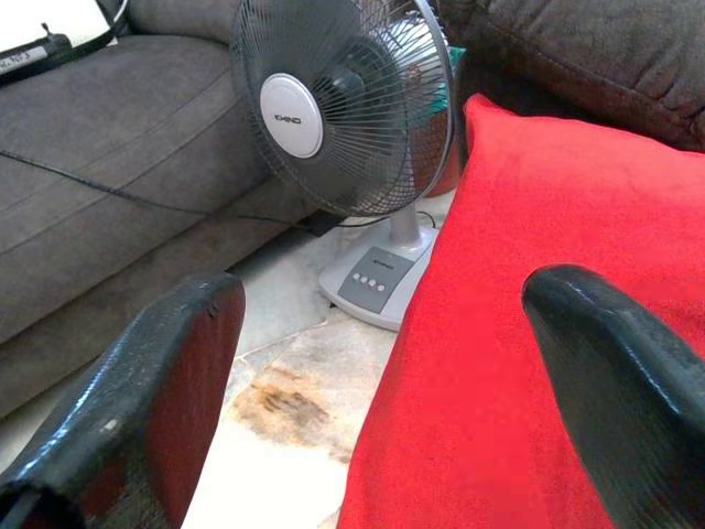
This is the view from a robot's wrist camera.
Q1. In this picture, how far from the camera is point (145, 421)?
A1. 5.8 cm or so.

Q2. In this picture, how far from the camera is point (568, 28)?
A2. 29.5 cm or so.

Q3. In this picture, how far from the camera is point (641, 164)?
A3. 27.0 cm or so.

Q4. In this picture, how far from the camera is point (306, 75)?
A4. 48.6 cm or so.

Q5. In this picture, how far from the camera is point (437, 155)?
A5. 50.4 cm or so.

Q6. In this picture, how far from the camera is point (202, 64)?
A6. 65.2 cm or so.

